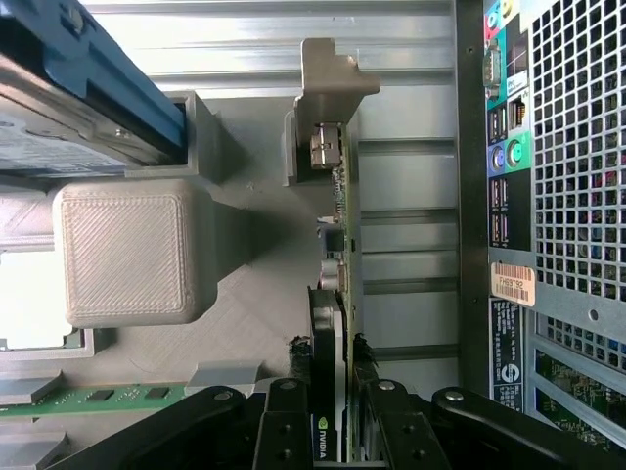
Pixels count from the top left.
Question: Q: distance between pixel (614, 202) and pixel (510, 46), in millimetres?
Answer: Approx. 96 mm.

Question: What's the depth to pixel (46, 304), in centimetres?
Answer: Approx. 19.4 cm.

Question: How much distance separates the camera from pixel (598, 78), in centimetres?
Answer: Approx. 13.1 cm.

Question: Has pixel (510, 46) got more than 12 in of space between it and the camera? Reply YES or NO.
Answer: NO.

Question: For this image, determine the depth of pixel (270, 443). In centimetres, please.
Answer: Approx. 7.7 cm.

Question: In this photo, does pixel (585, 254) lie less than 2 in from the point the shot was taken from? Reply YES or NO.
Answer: NO.

